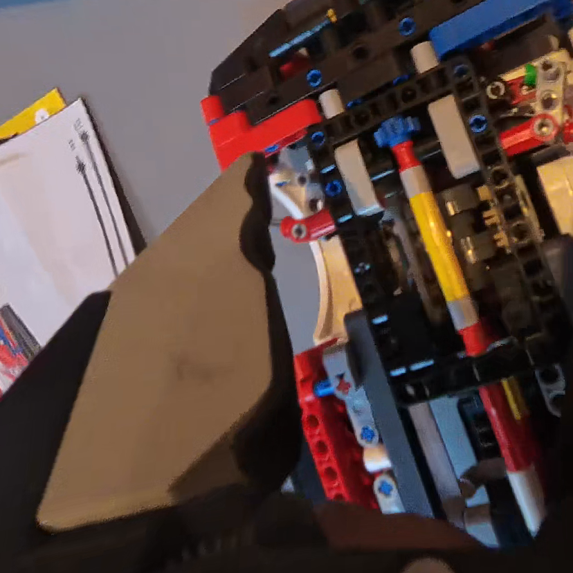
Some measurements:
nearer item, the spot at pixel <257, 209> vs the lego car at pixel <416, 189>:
spot at pixel <257, 209>
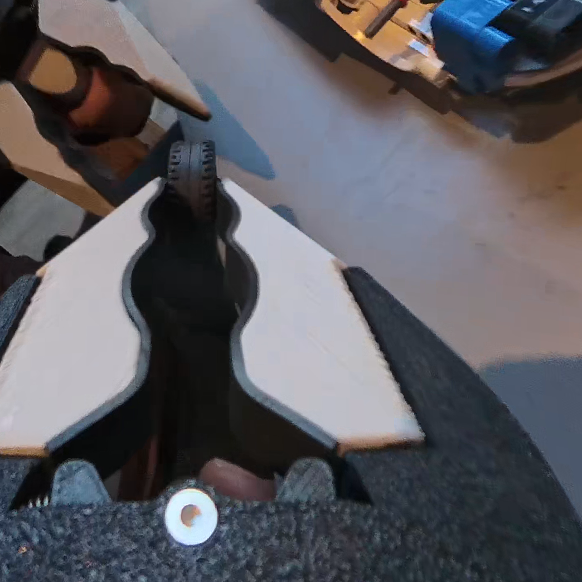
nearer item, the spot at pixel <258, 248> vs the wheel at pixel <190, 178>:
spot at pixel <258, 248>
